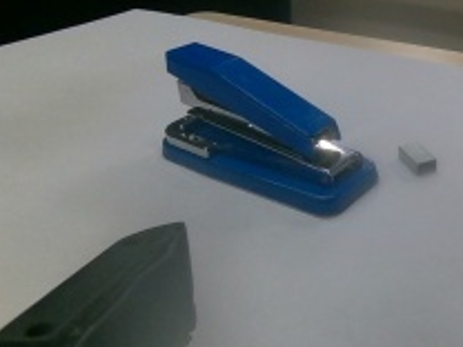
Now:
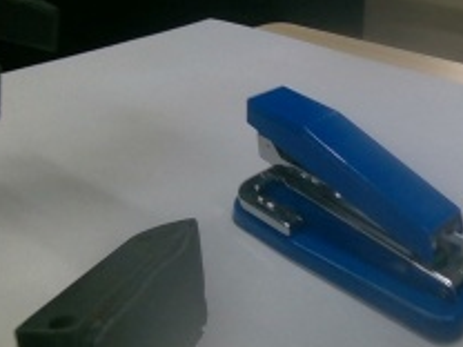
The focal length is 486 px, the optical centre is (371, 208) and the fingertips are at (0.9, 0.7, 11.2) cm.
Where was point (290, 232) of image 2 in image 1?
[208, 154]
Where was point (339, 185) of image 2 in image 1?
[243, 111]
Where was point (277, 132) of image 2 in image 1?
[191, 76]
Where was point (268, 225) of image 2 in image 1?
[191, 153]
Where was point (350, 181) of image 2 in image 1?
[250, 105]
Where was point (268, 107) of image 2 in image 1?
[182, 57]
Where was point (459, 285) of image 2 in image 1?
[337, 174]
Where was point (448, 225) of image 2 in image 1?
[326, 132]
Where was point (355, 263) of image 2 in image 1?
[259, 170]
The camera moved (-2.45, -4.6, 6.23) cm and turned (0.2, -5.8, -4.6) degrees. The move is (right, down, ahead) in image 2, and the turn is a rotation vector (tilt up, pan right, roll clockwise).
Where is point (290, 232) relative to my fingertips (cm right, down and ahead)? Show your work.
Same point in image 1: (208, 154)
Lens distortion: small
With the camera's turn undone = (208, 154) rotated by (-0.2, 5.8, 4.6) degrees = (266, 147)
Disparity in y = 147 - 232 = -85 px
Pixels from centre = 147 - 208 = -61 px
Depth = (focal length * move down - pixels from centre * move ahead) / disparity = (486 * (-4.6) - (-61) * 6.23) / (-85) = (-2235.6 - (-380.03)) / (-85) = -1855.57 / (-85) = 21.8 cm
Right of the camera = (x - centre x) * depth / focal length = (290 - 371) * 21.8 / 486 = -3.6 cm
Down from the camera = (y - centre y) * depth / focal length = (232 - 208) * 21.8 / 486 = 1.1 cm
From the fingertips = (right, down, depth) - fingertips = (-3.6, 1.1, 21.8) - (0.9, 0.7, 11.2) = (-4.5, 0.4, 10.6) cm
Between the fingers? no
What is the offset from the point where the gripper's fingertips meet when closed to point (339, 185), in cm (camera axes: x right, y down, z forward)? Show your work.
Same point in image 1: (243, 111)
Lens distortion: small
With the camera's turn undone = (243, 111) rotated by (-0.2, 5.8, 4.6) degrees = (302, 107)
Disparity in y = 107 - 185 = -78 px
Pixels from centre = 107 - 208 = -101 px
Depth = (focal length * move down - pixels from centre * move ahead) / disparity = (486 * (-4.6) - (-101) * 6.23) / (-78) = (-2235.6 - (-629.23)) / (-78) = -1606.37 / (-78) = 20.6 cm
Right of the camera = (x - centre x) * depth / focal length = (339 - 371) * 20.6 / 486 = -1.4 cm
Down from the camera = (y - centre y) * depth / focal length = (185 - 208) * 20.6 / 486 = -1.0 cm
From the fingertips = (right, down, depth) - fingertips = (-1.4, -1.0, 20.6) - (0.9, 0.7, 11.2) = (-2.3, -1.7, 9.4) cm
Between the fingers? no
